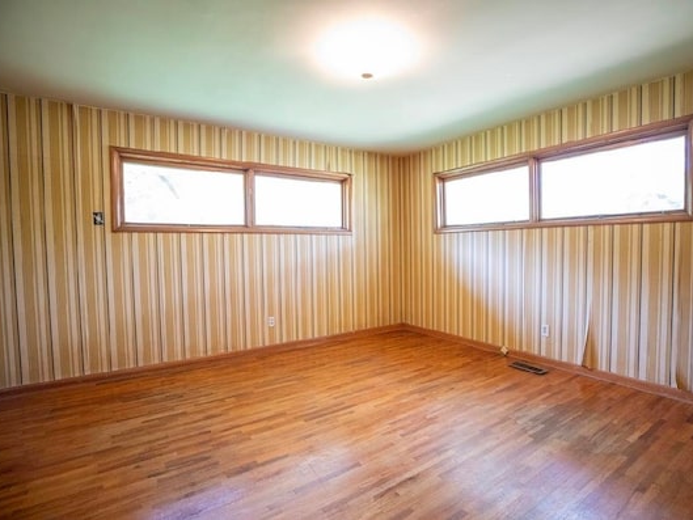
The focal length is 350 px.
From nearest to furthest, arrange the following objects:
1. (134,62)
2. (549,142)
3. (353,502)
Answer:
(353,502)
(134,62)
(549,142)

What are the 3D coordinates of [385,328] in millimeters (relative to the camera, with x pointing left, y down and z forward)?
(-593, 1003, 5151)

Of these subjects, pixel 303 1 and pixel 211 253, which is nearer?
pixel 303 1

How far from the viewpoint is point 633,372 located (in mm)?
2910

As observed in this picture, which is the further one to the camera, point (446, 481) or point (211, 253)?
point (211, 253)

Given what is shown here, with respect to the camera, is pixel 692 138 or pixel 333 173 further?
pixel 333 173

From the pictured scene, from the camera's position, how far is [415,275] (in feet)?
16.8

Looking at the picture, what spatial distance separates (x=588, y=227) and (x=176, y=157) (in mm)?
4116

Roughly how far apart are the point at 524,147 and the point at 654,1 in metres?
1.85

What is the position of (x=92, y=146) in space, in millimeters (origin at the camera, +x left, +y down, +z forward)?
(2351, -1059, 3338)

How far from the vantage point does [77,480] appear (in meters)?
1.90

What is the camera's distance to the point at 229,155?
397 centimetres

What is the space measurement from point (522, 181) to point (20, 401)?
5.06 m

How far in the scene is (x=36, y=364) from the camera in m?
3.15

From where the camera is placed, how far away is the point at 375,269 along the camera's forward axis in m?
5.11

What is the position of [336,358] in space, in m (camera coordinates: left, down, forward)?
(0.11, 1.10, 3.94)

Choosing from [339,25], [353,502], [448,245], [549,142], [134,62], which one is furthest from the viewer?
[448,245]

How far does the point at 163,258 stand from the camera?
12.0 ft

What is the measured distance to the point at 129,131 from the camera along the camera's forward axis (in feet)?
11.4

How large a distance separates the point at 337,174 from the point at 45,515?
160 inches

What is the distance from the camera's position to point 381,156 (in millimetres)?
5141

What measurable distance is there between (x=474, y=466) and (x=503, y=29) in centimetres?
255

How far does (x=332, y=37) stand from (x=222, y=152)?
7.07ft
